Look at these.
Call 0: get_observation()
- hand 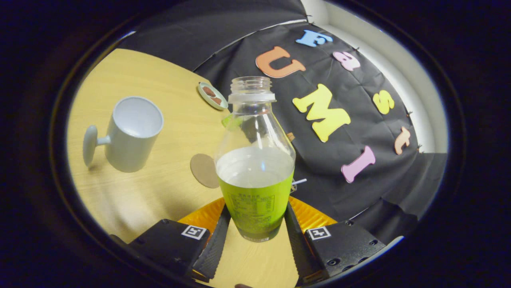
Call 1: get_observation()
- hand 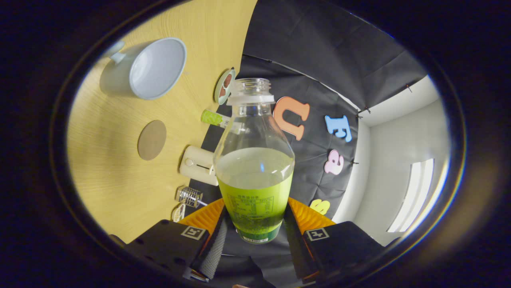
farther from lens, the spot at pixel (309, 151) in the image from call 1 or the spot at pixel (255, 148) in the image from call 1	The spot at pixel (309, 151) in the image from call 1.
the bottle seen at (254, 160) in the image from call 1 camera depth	3.1in.
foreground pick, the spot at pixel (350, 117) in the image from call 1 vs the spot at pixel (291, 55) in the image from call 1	The spot at pixel (291, 55) in the image from call 1.
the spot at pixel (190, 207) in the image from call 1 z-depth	25.0in.
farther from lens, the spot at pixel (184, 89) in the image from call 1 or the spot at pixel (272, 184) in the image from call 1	The spot at pixel (184, 89) in the image from call 1.
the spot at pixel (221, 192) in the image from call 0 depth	11.6in.
